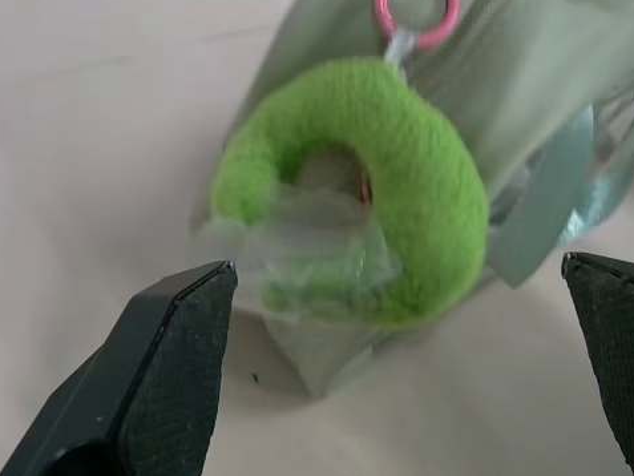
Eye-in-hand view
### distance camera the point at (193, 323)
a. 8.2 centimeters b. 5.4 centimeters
a

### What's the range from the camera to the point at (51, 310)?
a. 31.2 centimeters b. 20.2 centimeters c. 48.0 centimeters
b

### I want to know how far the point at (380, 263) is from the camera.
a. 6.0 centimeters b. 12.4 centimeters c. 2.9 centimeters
b

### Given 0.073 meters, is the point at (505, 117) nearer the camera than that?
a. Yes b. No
b

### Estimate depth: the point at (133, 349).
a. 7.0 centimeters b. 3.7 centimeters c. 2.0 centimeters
a

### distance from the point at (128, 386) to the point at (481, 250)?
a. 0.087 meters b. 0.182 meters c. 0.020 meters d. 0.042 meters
a

